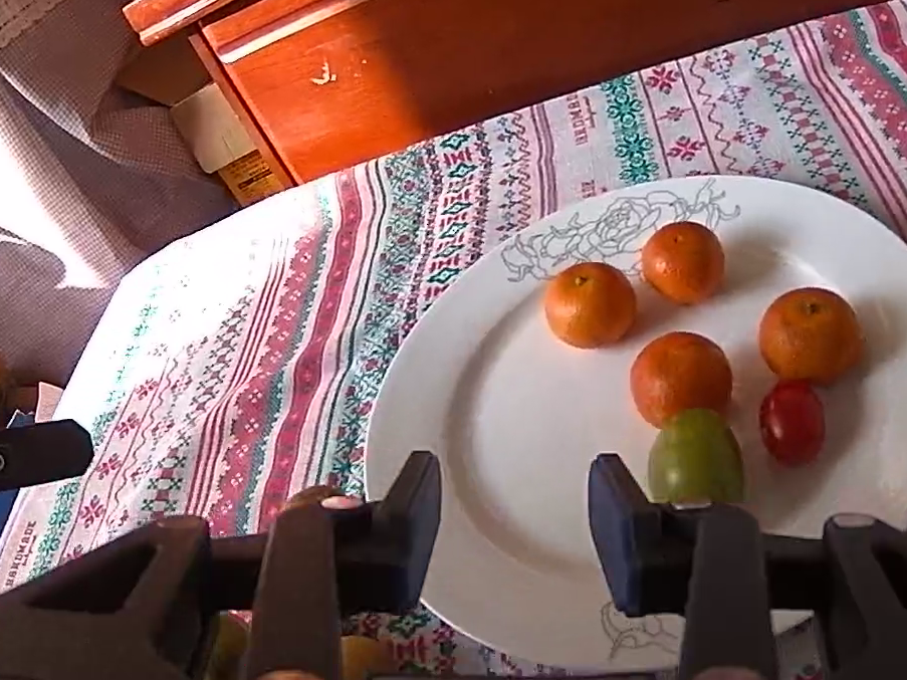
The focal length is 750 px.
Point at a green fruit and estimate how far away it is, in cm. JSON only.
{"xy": [696, 456], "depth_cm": 19.7}
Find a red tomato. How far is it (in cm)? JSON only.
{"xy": [791, 421], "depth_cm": 20.2}
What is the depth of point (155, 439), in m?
0.352
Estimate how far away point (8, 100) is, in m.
0.509
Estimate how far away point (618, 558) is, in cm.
10.0
